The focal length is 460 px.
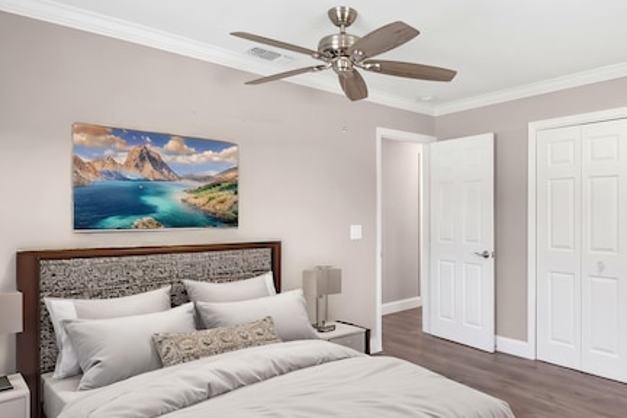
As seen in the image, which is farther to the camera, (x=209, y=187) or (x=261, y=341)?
(x=209, y=187)

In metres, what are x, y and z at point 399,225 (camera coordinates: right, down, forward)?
(1.27, 0.24, 6.52)

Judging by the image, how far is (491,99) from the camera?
4.44 metres

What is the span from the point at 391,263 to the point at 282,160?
3.08 metres

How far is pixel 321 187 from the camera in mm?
4127

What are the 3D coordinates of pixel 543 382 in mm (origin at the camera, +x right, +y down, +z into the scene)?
(1897, 1433, 3520)

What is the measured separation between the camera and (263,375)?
226 centimetres

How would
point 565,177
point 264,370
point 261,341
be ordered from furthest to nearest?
point 565,177 → point 261,341 → point 264,370

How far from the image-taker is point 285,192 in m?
3.90

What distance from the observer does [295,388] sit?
2.10 metres

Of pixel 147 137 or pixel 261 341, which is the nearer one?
pixel 261 341

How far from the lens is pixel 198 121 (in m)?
3.47

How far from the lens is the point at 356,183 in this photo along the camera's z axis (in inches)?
172

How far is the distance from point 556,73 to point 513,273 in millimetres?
1888

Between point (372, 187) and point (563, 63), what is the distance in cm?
199

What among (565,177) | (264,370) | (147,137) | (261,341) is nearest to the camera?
(264,370)

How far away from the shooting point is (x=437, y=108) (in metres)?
4.97

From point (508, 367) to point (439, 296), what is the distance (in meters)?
1.19

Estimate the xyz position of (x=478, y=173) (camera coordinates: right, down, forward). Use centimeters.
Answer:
(169, -36, 449)

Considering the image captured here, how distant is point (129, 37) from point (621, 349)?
4.37 m

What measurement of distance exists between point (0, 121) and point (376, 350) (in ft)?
11.3

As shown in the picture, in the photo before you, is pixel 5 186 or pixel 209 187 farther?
pixel 209 187

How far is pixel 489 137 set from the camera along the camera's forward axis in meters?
4.38
